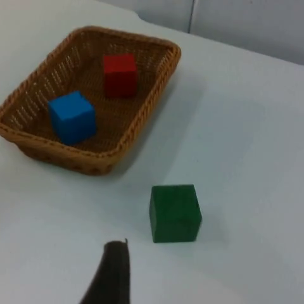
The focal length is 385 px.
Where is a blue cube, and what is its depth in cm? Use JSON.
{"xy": [71, 116], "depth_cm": 51.9}
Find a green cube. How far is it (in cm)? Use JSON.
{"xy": [175, 213], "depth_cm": 41.8}
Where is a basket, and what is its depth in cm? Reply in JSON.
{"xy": [64, 159], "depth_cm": 50.1}
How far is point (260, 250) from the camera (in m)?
0.440
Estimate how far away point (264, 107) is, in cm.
61.1
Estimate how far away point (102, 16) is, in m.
0.841
